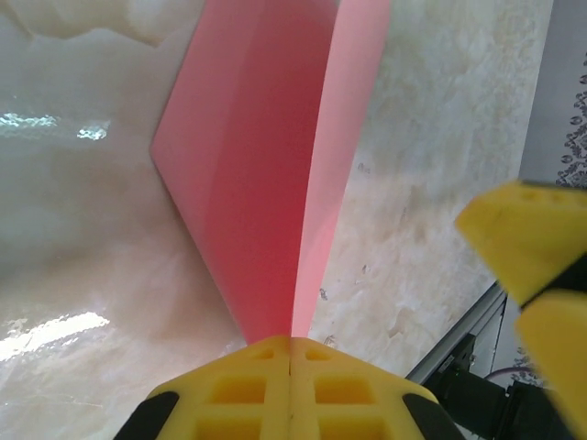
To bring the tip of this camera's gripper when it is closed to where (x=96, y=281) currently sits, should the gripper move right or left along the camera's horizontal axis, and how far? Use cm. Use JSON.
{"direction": "left", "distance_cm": 6.3}

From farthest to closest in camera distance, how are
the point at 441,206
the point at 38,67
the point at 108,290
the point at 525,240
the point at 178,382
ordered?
the point at 441,206 > the point at 525,240 > the point at 108,290 > the point at 38,67 > the point at 178,382

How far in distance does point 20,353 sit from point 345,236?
0.165 m

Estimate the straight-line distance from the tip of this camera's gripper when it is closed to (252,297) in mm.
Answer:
23

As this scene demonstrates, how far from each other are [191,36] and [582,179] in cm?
67.4

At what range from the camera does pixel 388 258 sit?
0.889ft

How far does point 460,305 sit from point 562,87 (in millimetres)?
395

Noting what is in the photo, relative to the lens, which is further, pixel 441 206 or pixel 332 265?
pixel 441 206

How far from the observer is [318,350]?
0.082 metres

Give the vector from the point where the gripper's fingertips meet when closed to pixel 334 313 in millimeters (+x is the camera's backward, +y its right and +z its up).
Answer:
(-137, 29, -24)

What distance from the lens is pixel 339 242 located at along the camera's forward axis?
0.714 ft

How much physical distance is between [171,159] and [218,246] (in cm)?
3.3

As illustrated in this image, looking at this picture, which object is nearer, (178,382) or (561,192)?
(178,382)

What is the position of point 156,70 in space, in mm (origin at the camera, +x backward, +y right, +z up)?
(-117, -43, 50)

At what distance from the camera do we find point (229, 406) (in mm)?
60

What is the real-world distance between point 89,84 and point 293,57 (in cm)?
5.9

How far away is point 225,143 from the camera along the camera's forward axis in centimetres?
10.8

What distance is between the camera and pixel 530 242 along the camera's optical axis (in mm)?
142

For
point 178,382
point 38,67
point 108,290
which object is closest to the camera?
point 178,382

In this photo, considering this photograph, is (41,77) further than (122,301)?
No

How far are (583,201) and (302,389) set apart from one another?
13.2cm

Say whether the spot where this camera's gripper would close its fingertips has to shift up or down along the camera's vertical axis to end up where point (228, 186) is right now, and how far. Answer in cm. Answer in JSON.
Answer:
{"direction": "up", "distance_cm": 4.5}

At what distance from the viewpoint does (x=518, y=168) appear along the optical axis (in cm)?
52.4

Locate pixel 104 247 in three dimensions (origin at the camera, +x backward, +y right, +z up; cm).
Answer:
(-11.7, -6.0, -0.8)

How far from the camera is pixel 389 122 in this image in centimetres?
23.0

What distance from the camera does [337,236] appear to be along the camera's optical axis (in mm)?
214

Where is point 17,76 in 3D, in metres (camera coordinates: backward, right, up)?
(-0.092, -0.069, 0.038)
